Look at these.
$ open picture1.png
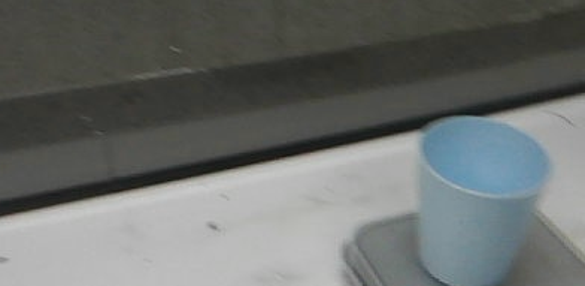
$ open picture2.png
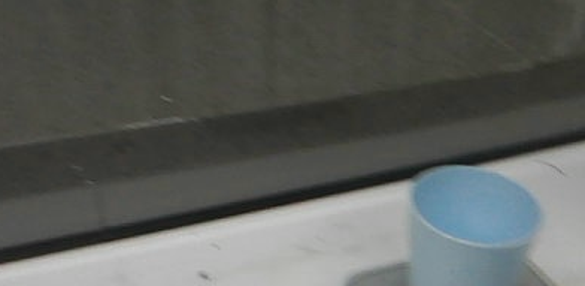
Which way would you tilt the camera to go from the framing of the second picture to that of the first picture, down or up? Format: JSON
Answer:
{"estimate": "down"}
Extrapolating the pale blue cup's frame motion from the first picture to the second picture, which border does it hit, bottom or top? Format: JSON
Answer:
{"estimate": "bottom"}
